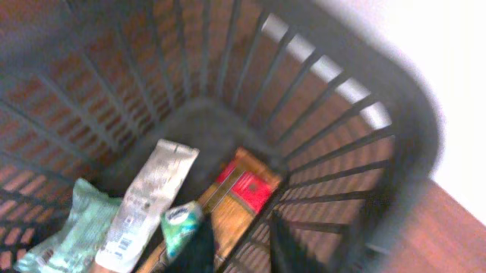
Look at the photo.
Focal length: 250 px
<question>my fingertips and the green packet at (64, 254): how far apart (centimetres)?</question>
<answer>33.2 centimetres</answer>
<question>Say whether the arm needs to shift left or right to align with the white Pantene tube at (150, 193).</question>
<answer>left</answer>
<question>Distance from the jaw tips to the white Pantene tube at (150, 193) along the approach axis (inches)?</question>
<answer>8.3 inches</answer>
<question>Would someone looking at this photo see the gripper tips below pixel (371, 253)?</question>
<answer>no</answer>
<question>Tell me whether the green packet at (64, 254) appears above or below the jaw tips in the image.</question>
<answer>below</answer>
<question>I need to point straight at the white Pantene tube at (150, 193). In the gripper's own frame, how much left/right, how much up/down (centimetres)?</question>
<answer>left by 13.4 centimetres / down by 15.7 centimetres</answer>
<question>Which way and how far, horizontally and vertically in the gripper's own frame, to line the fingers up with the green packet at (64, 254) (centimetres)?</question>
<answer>left by 22.7 centimetres / down by 19.8 centimetres</answer>
